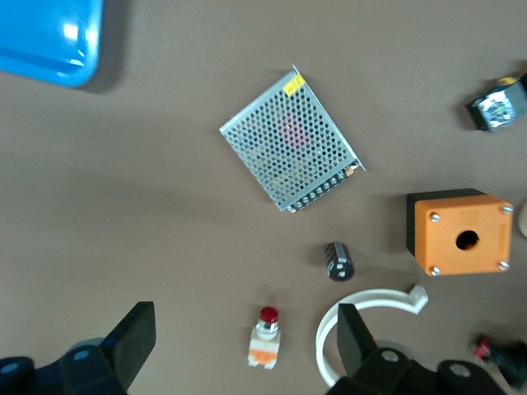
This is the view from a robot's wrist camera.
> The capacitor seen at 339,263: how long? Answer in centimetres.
4.7 cm.
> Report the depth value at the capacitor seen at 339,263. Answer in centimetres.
34.4 cm.
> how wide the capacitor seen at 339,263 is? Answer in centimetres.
2.6 cm.
